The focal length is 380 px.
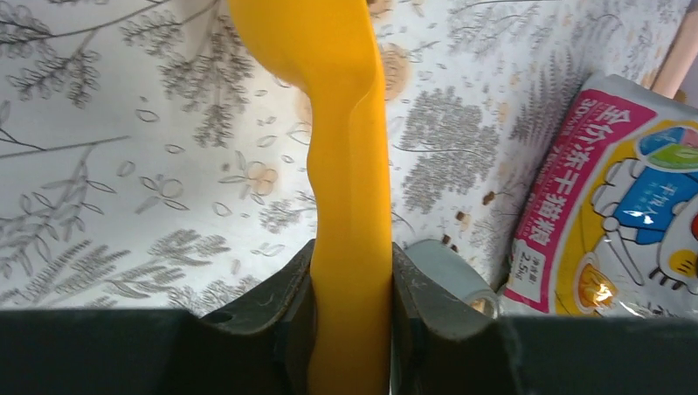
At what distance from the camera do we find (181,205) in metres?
0.155

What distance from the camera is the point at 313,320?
103 mm

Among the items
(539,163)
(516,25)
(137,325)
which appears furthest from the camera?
(539,163)

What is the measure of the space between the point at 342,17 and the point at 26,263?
0.130m

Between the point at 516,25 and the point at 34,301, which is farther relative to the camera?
the point at 516,25

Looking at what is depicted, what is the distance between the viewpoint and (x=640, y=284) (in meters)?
0.290

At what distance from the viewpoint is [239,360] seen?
48 mm

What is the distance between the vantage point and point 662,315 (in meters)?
0.286

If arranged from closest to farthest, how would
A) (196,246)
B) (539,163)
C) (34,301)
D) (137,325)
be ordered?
(137,325)
(34,301)
(196,246)
(539,163)

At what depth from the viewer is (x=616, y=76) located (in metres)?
0.375

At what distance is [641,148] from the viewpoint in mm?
303

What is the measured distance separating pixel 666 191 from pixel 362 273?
0.988ft

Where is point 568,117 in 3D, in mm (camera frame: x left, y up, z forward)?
(-228, 83, 382)

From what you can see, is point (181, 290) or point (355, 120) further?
point (181, 290)

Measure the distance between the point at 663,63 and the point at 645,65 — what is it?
10.3 centimetres

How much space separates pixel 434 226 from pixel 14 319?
275 millimetres

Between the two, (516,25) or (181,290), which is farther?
(516,25)

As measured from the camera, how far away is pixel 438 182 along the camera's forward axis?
274 mm

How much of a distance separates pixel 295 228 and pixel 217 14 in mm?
105

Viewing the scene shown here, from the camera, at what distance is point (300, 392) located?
0.086 meters

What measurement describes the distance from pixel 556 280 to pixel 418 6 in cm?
27.6

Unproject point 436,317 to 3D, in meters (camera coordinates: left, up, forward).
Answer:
(-0.018, -0.024, 0.075)

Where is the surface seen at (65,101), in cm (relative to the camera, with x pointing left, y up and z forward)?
(8.9, 3.0, 12.0)
